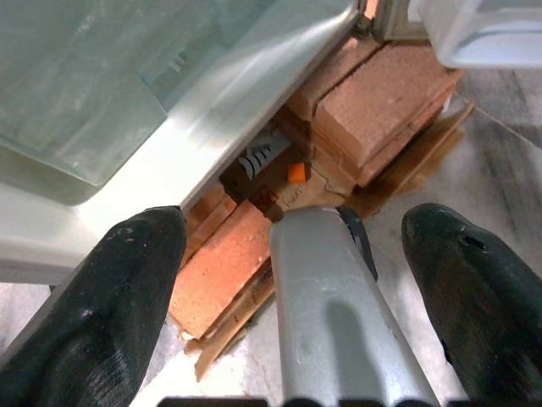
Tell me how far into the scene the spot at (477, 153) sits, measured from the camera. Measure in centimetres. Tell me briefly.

61.2 cm, roughly.

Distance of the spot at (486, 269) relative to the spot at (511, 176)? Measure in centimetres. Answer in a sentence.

The distance is about 65.0 cm.

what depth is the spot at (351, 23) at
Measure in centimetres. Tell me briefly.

41.6 cm or so.

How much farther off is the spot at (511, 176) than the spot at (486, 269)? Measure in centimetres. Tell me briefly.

53.0 cm behind.

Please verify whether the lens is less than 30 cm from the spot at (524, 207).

no

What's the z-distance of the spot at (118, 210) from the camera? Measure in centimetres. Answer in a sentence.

It's about 35.6 cm away.

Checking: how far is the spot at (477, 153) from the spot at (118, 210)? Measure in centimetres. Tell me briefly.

Around 58.9 cm.

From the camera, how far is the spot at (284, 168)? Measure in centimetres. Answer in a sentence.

I'd say 61.4 cm.

